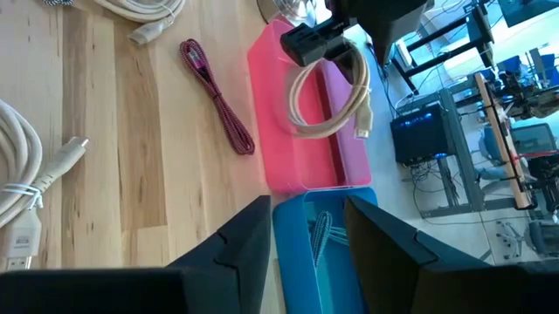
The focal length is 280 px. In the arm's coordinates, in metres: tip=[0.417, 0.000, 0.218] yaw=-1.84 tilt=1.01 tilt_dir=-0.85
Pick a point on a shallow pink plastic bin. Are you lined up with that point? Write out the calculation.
Shallow pink plastic bin: at (307, 164)
Where the gripper would land, going straight down: (137, 251)
Gap right in the picture ≈ 0.239 m
Gap up in the picture ≈ 0.160 m
Picture right, in the arm's axes = (cos(yaw), sin(yaw)) = (cos(-1.84), sin(-1.84)) = (-0.266, -0.964)
Picture up, in the arm's axes = (-sin(yaw), cos(yaw)) = (0.964, -0.266)
Move = gap right × picture right + gap up × picture up = 0.239 × (-0.266, -0.964) + 0.160 × (0.964, -0.266) = (0.091, -0.273) m
New position = tip + move = (0.417, 0.000) + (0.091, -0.273) = (0.508, -0.273) m
Distance to move = √(0.091² + (-0.273)²) = 0.288 m
Lined up (within 0.02 m)? 0.288 ≥ 0.02, so no
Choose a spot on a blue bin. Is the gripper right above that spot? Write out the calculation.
Blue bin: at (311, 283)
Where the gripper would land, going straight down: (137, 251)
Gap right in the picture ≈ 0.186 m
Gap up in the picture ≈ -0.025 m
Picture right, in the arm's axes = (cos(yaw), sin(yaw)) = (cos(-1.84), sin(-1.84)) = (-0.266, -0.964)
Picture up, in the arm's axes = (-sin(yaw), cos(yaw)) = (0.964, -0.266)
Move = gap right × picture right + gap up × picture up = 0.186 × (-0.266, -0.964) + (-0.025) × (0.964, -0.266) = (-0.074, -0.173) m
New position = tip + move = (0.417, 0.000) + (-0.074, -0.173) = (0.343, -0.173) m
Distance to move = √((-0.074)² + (-0.173)²) = 0.188 m
Lined up (within 0.02 m)? 0.188 ≥ 0.02, so no
